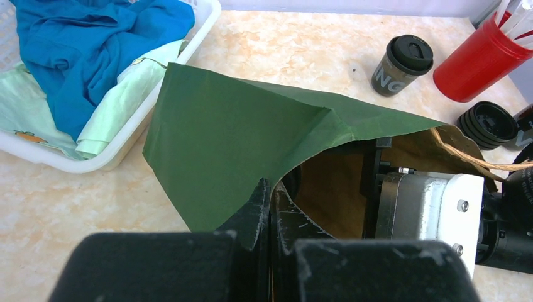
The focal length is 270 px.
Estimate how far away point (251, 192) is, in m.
0.156
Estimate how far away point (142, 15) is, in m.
0.455
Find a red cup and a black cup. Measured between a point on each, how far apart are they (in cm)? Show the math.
Red cup: pixel (487, 56), depth ≈ 51.1 cm
Black cup: pixel (406, 63), depth ≈ 47.5 cm
Offset across the image ≈ 17.6 cm
Depth offset = 51.1 - 47.5 = 3.6 cm
Straight-line distance = √(offset across the image² + depth offset²) = √(17.6² + 3.6²) = 18.0 cm
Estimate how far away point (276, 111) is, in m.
0.149
